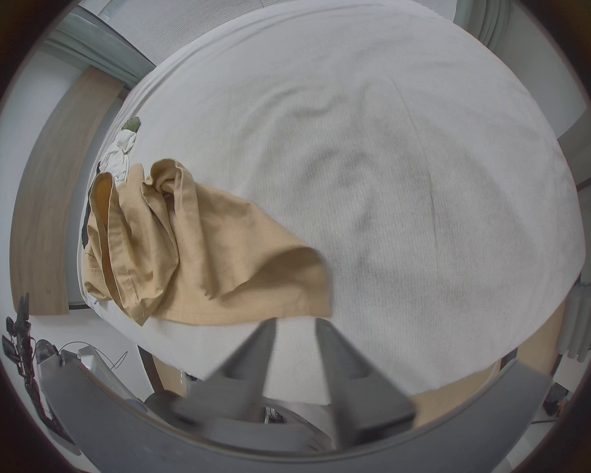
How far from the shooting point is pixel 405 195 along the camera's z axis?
121 millimetres

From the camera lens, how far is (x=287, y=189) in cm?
14.9

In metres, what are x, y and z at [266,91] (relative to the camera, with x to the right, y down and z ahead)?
(-0.041, -0.207, 0.175)

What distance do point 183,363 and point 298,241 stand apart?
254 mm

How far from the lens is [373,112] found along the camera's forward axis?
132 millimetres

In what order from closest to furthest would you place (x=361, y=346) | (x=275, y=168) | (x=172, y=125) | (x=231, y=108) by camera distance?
(x=361, y=346)
(x=275, y=168)
(x=231, y=108)
(x=172, y=125)

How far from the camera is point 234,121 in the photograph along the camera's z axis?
0.18 metres

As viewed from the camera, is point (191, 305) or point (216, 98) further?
point (216, 98)

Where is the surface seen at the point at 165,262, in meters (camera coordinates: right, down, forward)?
(-0.172, 0.033, 0.173)

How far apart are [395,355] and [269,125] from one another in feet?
0.91

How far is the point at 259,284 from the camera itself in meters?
0.14

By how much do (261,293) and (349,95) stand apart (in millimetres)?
234

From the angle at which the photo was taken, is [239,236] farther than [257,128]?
No

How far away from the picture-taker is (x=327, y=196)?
0.14m

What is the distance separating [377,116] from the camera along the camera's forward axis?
0.429 ft

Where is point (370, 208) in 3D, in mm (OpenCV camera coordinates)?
(64, -25, 128)

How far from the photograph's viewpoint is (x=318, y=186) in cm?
14.1

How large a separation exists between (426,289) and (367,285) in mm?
55

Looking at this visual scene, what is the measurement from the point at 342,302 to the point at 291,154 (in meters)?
0.15

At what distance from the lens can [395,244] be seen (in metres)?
0.12

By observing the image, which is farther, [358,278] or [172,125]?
[172,125]

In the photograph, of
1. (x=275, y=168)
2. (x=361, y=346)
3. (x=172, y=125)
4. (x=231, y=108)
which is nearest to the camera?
(x=361, y=346)

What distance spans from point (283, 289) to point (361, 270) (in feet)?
0.23
